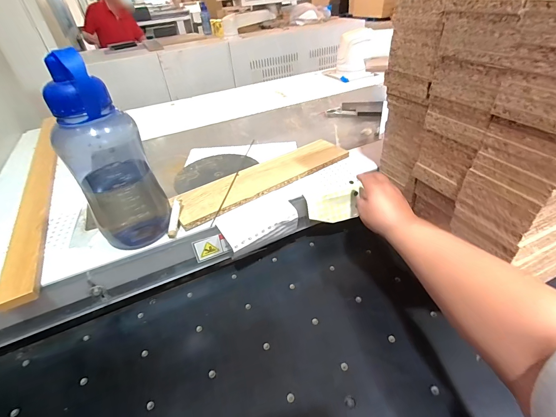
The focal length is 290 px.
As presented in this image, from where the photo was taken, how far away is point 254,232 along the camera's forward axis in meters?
0.489

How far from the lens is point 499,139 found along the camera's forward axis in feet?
1.153

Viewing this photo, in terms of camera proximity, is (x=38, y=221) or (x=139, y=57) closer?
(x=38, y=221)

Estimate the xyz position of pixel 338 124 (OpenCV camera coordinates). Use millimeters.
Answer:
(157, -221, 766)

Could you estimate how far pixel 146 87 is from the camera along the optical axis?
1806mm

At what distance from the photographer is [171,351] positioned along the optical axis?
434 millimetres

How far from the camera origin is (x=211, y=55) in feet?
6.503

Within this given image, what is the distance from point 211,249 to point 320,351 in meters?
0.234

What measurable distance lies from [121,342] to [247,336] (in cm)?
19.3

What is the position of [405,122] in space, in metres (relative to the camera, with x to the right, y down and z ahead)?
(0.211, -0.142, 0.483)

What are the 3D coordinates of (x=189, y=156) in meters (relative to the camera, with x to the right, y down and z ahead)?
(-0.209, -0.123, 0.685)

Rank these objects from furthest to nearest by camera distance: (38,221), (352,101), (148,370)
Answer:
1. (352,101)
2. (38,221)
3. (148,370)

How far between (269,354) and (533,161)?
0.408 meters

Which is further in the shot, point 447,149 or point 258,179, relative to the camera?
point 258,179

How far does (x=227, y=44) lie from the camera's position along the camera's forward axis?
1.995 metres

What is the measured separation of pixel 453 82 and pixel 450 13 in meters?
0.079

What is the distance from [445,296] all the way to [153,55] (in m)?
2.027

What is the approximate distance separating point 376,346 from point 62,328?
537 mm

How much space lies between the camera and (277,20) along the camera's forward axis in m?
2.367

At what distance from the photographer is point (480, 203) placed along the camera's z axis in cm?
39.0

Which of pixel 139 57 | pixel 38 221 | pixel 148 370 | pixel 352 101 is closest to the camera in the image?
pixel 148 370

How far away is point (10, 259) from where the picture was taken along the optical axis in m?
0.422

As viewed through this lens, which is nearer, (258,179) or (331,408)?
(331,408)
